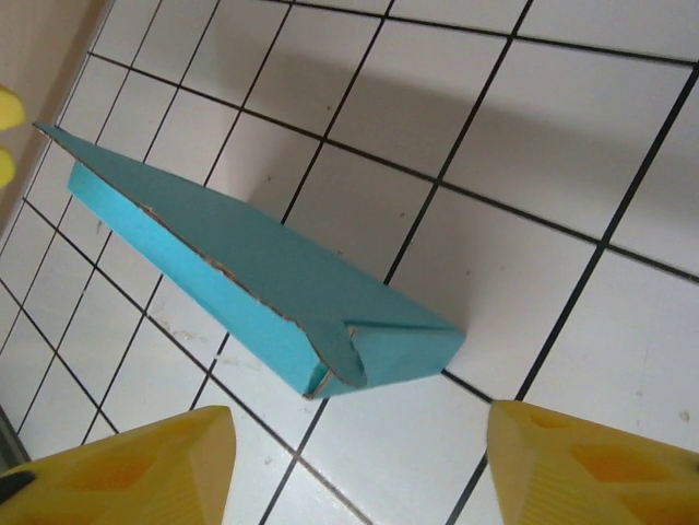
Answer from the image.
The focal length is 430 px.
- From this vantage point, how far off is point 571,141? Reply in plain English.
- It's 237 mm away.
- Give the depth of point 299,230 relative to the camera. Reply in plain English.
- I'd estimate 317 mm.
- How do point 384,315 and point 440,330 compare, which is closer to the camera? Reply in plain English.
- That would be point 384,315.
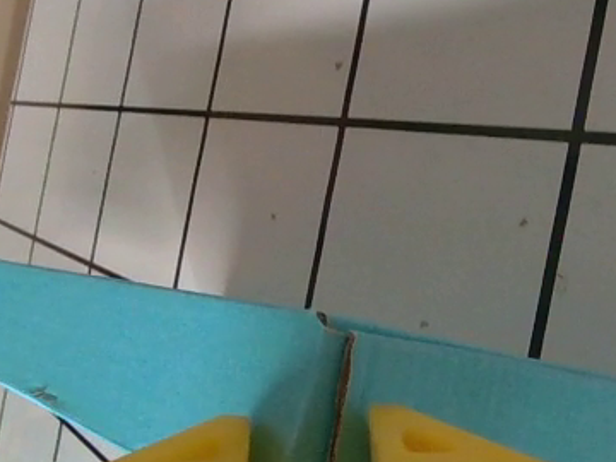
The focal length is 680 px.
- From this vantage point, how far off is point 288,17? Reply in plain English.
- It's 309 mm away.
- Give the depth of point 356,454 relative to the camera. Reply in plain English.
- I'd estimate 92 mm.
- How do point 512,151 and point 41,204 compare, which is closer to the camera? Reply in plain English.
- That would be point 512,151.
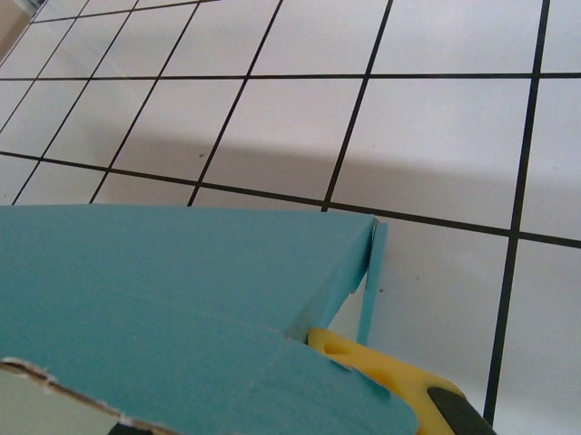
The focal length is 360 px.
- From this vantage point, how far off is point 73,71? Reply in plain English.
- It's 396 mm away.
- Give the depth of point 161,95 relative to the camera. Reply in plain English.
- I'd estimate 321 mm.
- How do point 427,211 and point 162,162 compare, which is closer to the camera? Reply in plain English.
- That would be point 427,211.
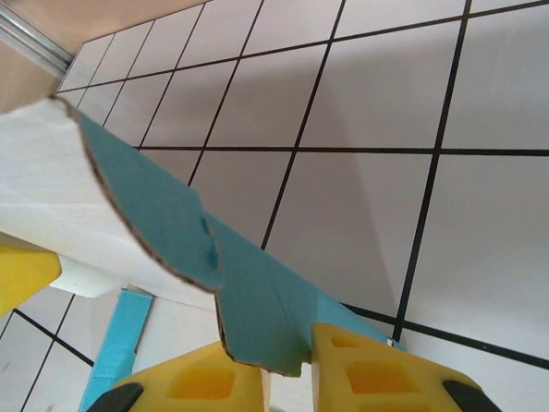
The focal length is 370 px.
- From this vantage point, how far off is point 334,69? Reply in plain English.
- It's 280 mm away.
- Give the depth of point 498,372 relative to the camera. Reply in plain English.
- I'd estimate 155 mm.
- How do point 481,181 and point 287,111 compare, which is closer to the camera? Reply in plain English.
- That would be point 481,181.
